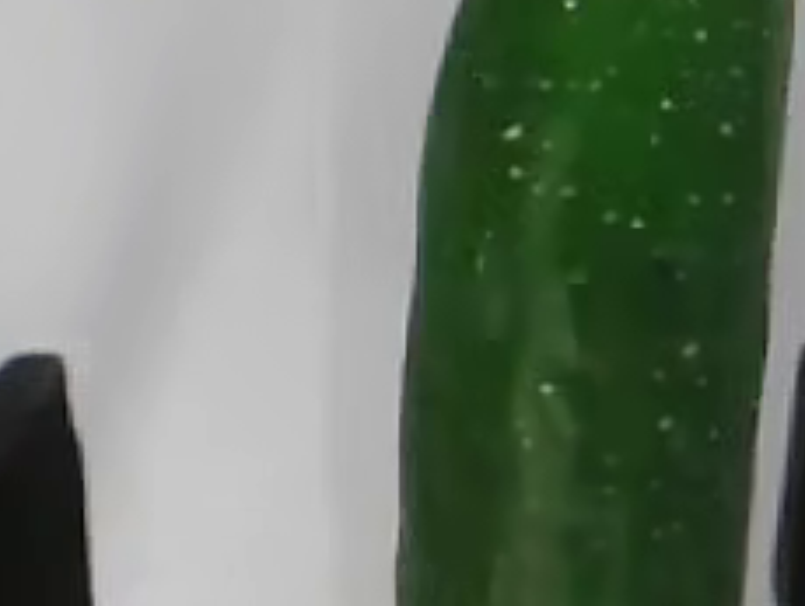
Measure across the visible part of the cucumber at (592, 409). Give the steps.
Physical size ≈ 4.2 cm
Opposite edges: (402, 393), (754, 423)
Size in the image = √((754 − 402)² + (423 − 393)²) = 353 px
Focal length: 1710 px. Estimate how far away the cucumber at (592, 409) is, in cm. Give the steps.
Depth = focal length × physical size ÷ size in the image = 1710 × 4.2 ÷ 353 = 20.3 cm
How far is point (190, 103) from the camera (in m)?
0.232
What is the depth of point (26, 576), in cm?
10.3
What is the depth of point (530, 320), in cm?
19.4
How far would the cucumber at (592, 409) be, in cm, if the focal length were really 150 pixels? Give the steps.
Depth = focal length × physical size ÷ size in the image = 150 × 4.2 ÷ 353 = 1.8 cm
